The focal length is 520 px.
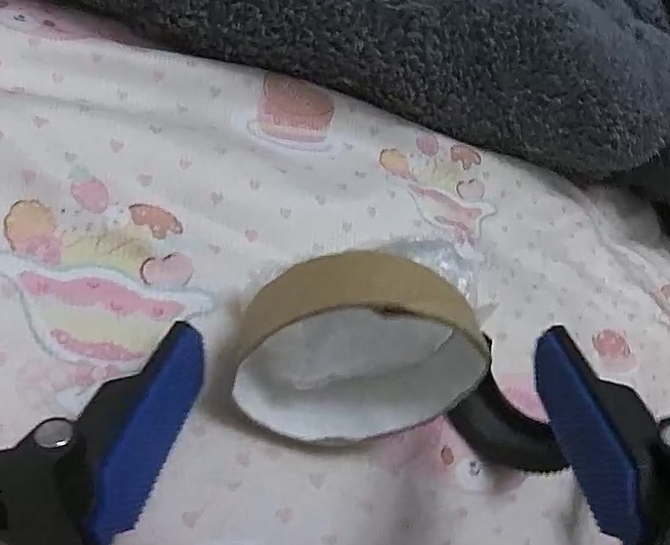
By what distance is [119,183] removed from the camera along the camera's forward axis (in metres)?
0.130

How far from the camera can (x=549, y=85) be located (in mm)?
194

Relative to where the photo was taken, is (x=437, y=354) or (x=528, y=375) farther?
(x=528, y=375)

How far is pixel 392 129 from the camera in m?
0.203

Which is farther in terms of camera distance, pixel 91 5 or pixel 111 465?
pixel 91 5

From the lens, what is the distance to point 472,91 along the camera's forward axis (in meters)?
0.193

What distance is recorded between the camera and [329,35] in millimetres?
165

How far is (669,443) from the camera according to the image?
0.226 feet

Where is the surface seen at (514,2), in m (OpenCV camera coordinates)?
(0.069, -0.101, 0.170)

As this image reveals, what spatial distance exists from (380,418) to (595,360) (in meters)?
0.124

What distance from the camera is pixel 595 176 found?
0.848 ft

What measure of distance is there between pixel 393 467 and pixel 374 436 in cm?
1.9

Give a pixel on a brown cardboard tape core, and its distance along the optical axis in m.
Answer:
[364, 347], 0.109 m

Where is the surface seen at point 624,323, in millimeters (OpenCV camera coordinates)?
(137, 28, 221)

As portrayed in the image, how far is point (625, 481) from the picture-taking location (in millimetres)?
68

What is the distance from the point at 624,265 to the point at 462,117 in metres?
0.129

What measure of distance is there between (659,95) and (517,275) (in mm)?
127

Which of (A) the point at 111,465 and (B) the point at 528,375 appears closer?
(A) the point at 111,465
